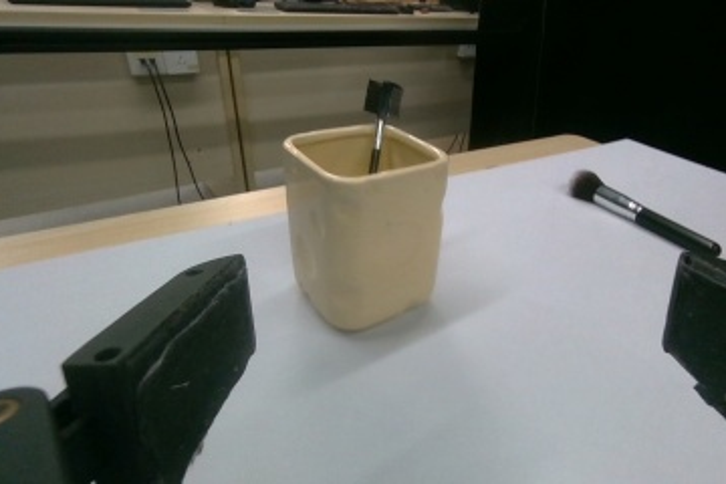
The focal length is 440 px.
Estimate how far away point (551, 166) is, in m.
0.562
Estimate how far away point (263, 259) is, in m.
0.345
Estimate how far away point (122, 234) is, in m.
0.398
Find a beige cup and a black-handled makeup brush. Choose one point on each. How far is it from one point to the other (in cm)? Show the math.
Beige cup: at (364, 216), depth: about 23.3 cm
Black-handled makeup brush: at (589, 190), depth: about 47.0 cm
Gap across the image: about 21.9 cm
Depth gap = 47.0 - 23.3 = 23.7 cm
Total distance = sqrt(gap across the image^2 + depth gap^2) = sqrt(21.9^2 + 23.7^2) = 32.3 cm
